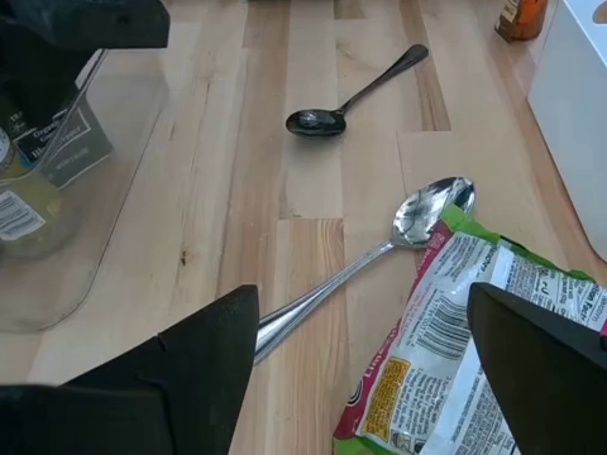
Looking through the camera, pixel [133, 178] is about 31 centimetres away.
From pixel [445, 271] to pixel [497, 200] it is 9 centimetres.
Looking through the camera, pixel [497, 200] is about 27 centimetres away.
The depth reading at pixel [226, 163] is 31 centimetres.
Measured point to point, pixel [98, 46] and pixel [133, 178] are 13 centimetres apart.
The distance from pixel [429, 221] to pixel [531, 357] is 18 centimetres.
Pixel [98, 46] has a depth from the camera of 19 centimetres.
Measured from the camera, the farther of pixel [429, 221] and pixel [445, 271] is pixel [429, 221].
